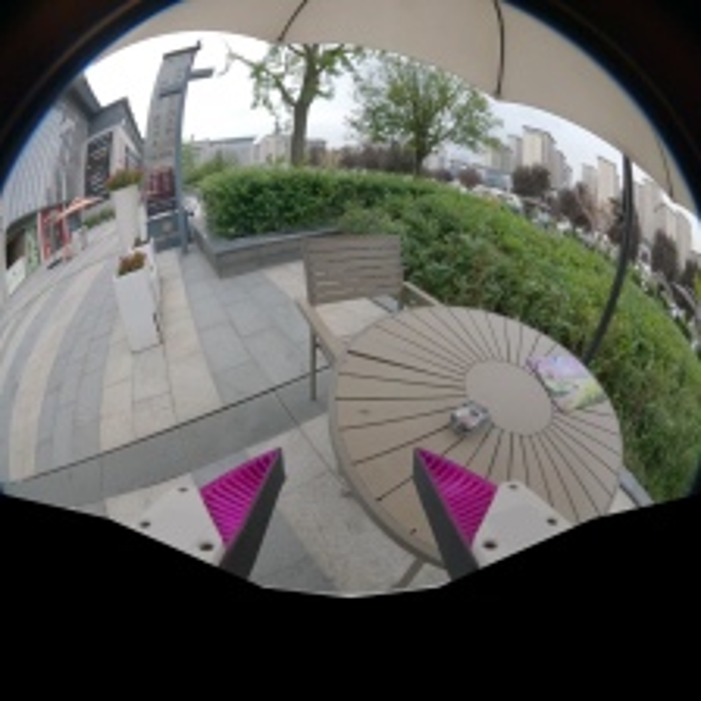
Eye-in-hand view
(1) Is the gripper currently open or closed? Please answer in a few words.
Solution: It is open.
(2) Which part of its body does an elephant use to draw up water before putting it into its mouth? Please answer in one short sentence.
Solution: An elephant uses its trunk to draw up water.
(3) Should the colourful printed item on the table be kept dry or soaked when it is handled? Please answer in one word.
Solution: Dry
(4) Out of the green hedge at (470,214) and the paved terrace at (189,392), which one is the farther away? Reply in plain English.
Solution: Given the green hedge at (470,214) and the paved terrace at (189,392), the farther one from the lens is the green hedge.
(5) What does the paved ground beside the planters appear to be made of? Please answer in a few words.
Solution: Stone or concrete slabs
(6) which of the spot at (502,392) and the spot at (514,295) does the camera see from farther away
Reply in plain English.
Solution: Ranking the spot at (502,392) and the spot at (514,295) by depth, the farther comes out as the spot at (514,295).
